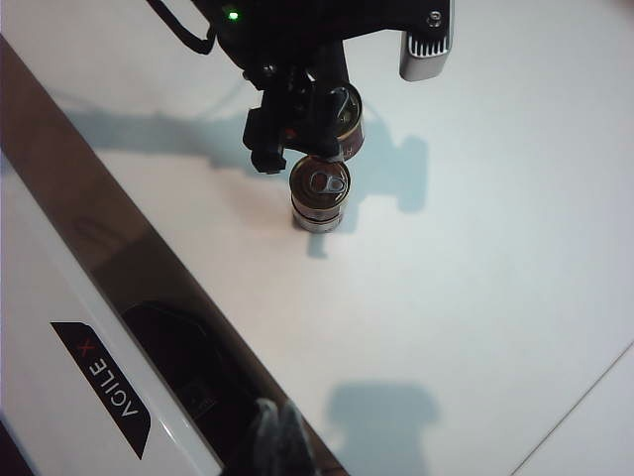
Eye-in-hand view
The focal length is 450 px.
1. Based on this photo, what's the distance between the surface at (x=117, y=408) and the surface at (x=285, y=59)?
a. 7.3 in b. 24.1 in c. 13.3 in d. 43.6 in
c
2. Could you estimate how far the surface at (x=87, y=294) is from the camera?
a. 17.3 in b. 25.0 in c. 11.9 in d. 36.3 in
a
3. please estimate depth for the surface at (x=281, y=452)
a. 3.2 in b. 1.7 in
a
4. what is distance between the surface at (x=305, y=128) and the surface at (x=87, y=294)
a. 12.2 in b. 20.4 in
a
5. Depth reading at the surface at (x=602, y=434)?
a. 16.1 in b. 8.5 in c. 4.4 in d. 2.3 in
a
